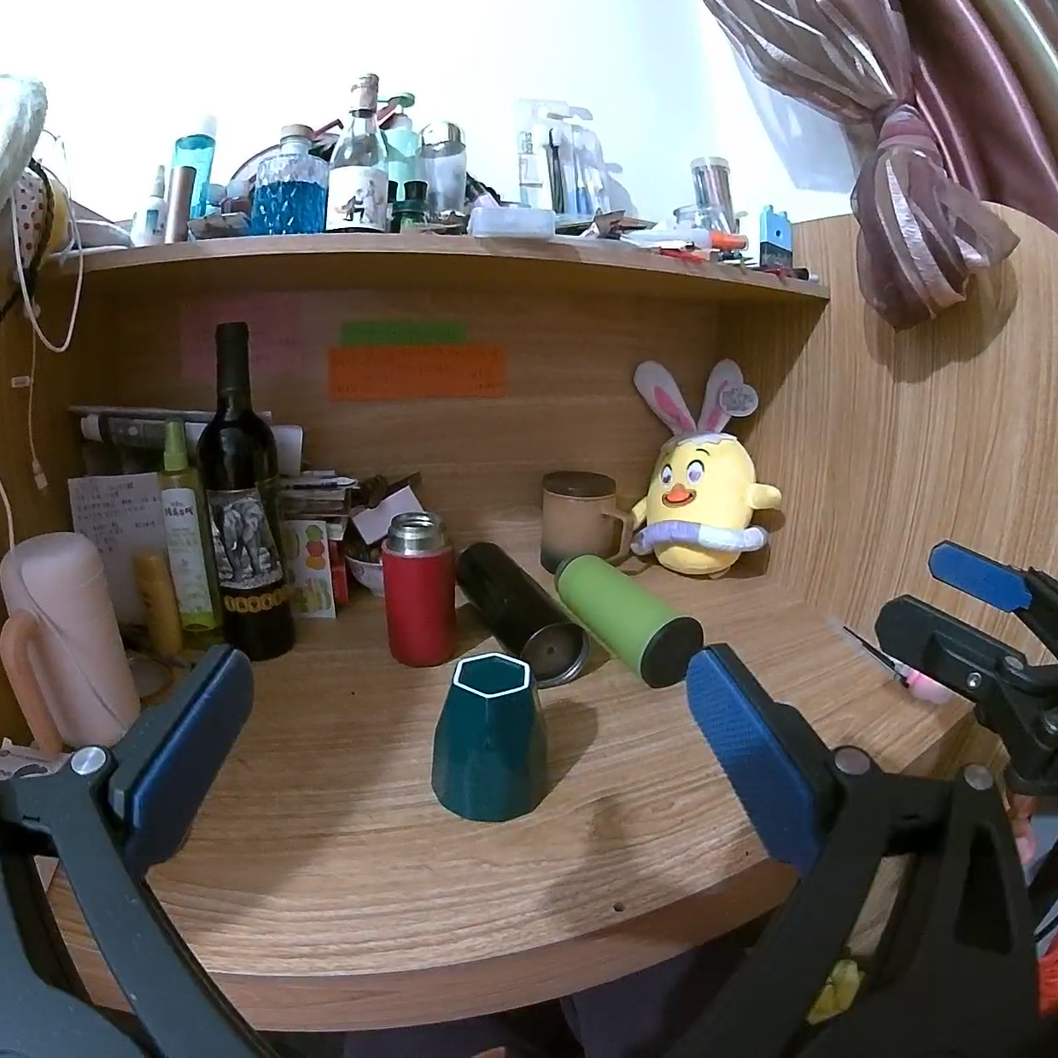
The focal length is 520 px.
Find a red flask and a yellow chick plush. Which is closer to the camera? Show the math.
Red flask: pixel (417, 551), depth ~ 41.9 cm
Yellow chick plush: pixel (692, 520), depth ~ 57.4 cm
Comparison: 41.9 < 57.4
Answer: red flask
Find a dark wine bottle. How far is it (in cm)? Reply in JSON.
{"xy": [236, 451], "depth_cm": 39.4}
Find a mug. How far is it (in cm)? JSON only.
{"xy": [578, 500], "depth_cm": 58.8}
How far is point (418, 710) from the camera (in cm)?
38.3
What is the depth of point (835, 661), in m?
0.40
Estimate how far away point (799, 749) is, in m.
0.07
